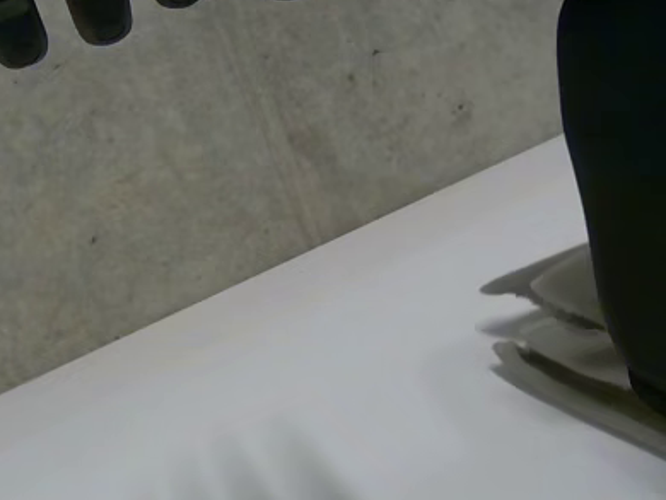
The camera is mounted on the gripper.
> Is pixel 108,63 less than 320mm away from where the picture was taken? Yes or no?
no
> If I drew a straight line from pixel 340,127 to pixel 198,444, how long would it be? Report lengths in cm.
Around 42.8cm, point to point.
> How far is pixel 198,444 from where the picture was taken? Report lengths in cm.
37.0cm, roughly.
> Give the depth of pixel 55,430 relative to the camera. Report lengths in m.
The camera is 0.469m from pixel 55,430.
